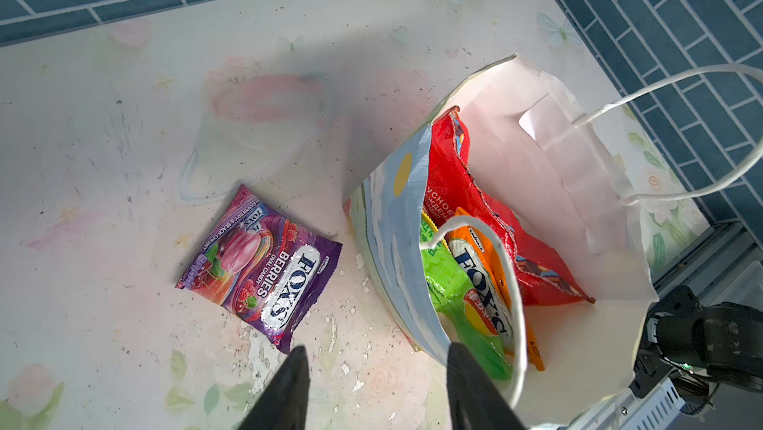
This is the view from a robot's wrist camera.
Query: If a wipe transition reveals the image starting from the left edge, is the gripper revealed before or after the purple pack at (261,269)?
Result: after
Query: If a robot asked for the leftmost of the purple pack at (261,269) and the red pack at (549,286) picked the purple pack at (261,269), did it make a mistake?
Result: no
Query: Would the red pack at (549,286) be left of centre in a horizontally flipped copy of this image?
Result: yes
